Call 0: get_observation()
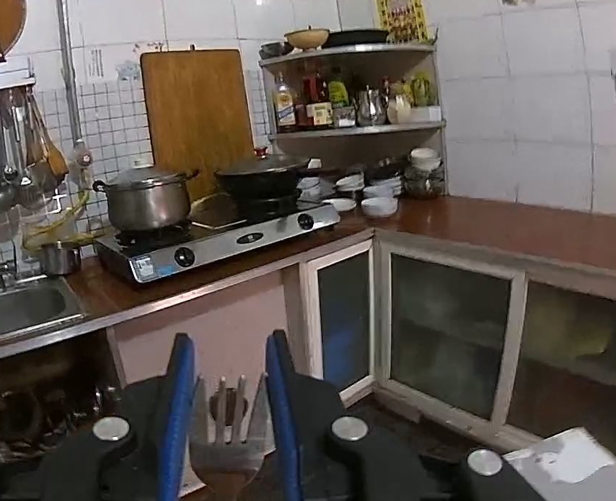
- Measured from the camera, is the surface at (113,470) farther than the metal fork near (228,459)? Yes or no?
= No.
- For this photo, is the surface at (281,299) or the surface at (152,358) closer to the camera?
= surface at (152,358)
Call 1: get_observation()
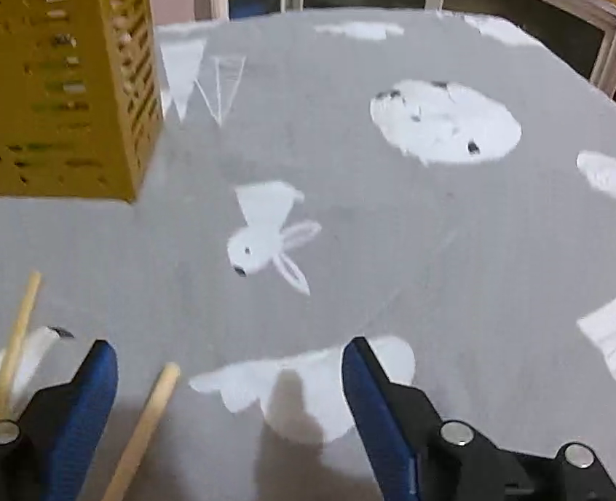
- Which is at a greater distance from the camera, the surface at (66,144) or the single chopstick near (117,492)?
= surface at (66,144)
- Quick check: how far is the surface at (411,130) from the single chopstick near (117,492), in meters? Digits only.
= 0.24
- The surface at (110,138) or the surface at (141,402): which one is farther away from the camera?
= surface at (110,138)
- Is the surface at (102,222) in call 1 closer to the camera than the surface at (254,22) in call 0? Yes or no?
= Yes.
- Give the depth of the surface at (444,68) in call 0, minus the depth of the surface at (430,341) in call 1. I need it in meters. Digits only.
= 1.55
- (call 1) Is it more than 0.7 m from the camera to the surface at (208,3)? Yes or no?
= Yes.
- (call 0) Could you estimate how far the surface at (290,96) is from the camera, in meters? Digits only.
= 1.81
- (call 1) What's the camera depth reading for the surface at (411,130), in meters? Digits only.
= 0.26
